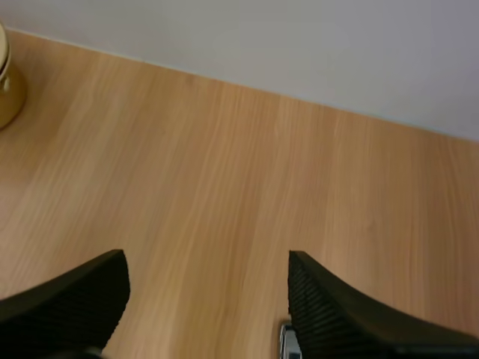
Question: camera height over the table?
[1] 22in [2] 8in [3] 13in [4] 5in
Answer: [3]

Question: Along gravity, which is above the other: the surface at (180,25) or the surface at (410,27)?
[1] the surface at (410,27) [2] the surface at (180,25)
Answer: [1]

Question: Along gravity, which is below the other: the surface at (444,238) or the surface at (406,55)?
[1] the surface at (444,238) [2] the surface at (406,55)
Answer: [1]

